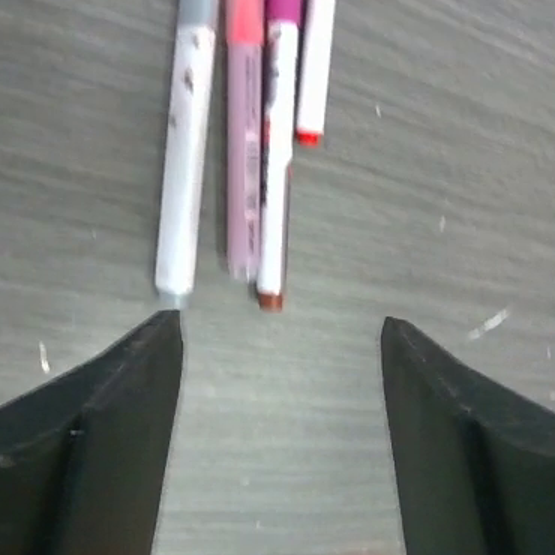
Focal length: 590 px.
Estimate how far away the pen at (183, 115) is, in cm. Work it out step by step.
Actual size ≈ 1.2 cm
Endpoints: (169, 114), (207, 117)
Size in pixels = √((207 − 169)² + (117 − 114)²) = 38 px
Depth = focal length × actual size ÷ size in pixels = 590 × 1.2 ÷ 38 = 18.6 cm
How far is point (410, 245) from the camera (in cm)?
24.1
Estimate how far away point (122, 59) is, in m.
0.187
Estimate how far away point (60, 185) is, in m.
0.188
